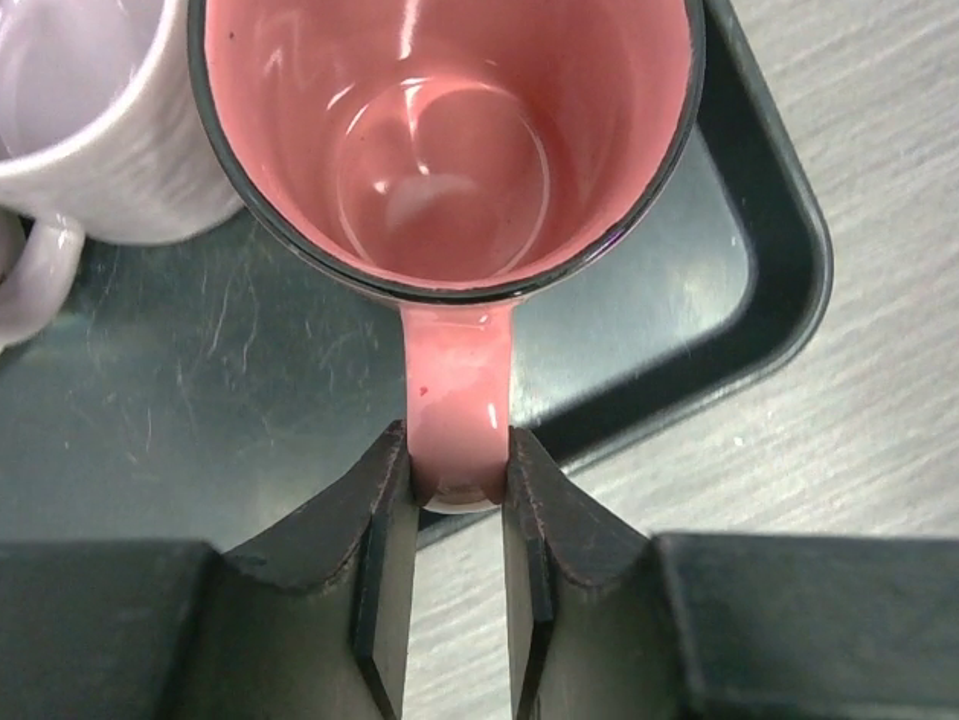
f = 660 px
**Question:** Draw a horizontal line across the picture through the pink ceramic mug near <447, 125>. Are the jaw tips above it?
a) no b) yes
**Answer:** a

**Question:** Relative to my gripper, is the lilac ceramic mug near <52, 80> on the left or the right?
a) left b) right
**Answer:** a

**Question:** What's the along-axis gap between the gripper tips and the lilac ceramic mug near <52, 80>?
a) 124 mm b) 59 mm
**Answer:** a

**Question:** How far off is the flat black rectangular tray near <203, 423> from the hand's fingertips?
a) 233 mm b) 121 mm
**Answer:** b

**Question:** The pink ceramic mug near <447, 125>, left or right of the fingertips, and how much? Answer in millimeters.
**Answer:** 2 mm left

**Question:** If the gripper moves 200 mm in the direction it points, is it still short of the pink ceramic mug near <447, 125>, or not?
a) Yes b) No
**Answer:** b

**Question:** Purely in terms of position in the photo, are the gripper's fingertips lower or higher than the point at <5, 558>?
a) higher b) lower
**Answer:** a

